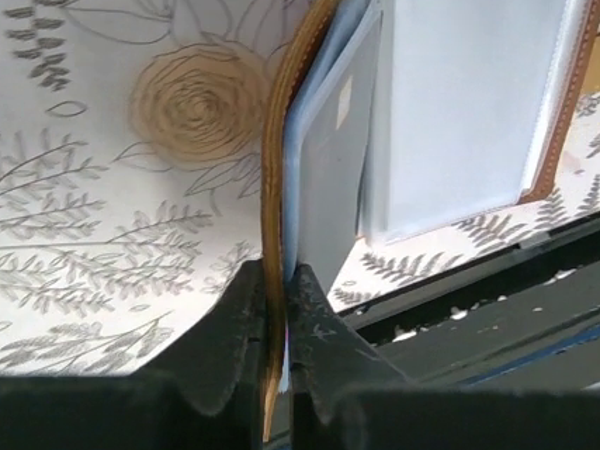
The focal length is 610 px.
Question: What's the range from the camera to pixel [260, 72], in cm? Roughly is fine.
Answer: roughly 16 cm

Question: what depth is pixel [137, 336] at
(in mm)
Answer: roughly 227 mm

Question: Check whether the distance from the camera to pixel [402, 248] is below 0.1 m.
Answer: no

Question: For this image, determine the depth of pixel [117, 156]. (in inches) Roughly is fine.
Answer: roughly 7 in

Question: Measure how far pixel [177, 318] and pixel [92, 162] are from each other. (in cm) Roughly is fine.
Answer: roughly 8 cm

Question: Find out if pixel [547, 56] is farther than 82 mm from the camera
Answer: yes

